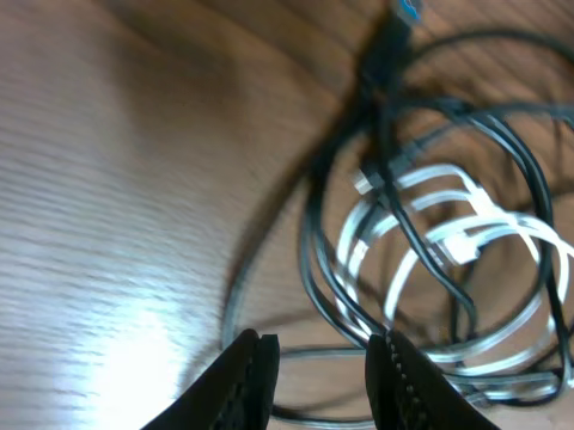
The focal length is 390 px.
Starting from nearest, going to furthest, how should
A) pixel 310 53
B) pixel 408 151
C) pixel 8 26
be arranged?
pixel 8 26 < pixel 310 53 < pixel 408 151

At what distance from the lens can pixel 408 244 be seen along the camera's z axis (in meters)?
0.194

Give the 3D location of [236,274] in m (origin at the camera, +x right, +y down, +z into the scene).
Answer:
(-0.021, 0.025, 0.170)

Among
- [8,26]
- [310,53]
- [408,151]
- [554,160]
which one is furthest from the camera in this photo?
[554,160]

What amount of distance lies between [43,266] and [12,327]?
2.6 cm

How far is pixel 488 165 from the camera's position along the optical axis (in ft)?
0.644

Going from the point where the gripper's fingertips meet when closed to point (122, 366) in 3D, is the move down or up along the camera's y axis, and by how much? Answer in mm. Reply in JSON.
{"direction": "down", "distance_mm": 29}

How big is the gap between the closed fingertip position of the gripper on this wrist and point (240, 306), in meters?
0.085

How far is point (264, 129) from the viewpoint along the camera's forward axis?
156mm

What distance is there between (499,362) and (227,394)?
0.801 ft

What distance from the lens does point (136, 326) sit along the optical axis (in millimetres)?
163

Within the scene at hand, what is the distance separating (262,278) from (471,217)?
117 mm

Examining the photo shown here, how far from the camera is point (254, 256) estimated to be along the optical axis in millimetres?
170

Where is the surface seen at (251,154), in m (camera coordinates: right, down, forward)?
(-0.014, -0.024, 0.157)

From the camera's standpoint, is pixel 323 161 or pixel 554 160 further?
pixel 554 160

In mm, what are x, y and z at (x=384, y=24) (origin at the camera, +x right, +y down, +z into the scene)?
(41, -80, 158)

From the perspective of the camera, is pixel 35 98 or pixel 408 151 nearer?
pixel 35 98

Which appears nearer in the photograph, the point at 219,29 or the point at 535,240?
the point at 219,29

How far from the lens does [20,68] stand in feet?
0.420

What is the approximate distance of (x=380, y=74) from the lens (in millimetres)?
164

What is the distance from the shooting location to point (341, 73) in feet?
0.521

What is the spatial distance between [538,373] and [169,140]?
28.7cm

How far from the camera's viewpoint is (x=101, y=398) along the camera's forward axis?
0.167m

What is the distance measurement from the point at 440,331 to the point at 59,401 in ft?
0.623

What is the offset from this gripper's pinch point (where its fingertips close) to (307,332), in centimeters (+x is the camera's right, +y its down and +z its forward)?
(0.3, 2.4, 9.6)

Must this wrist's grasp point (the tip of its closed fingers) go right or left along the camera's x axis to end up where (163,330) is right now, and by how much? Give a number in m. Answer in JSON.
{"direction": "left", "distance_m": 0.059}
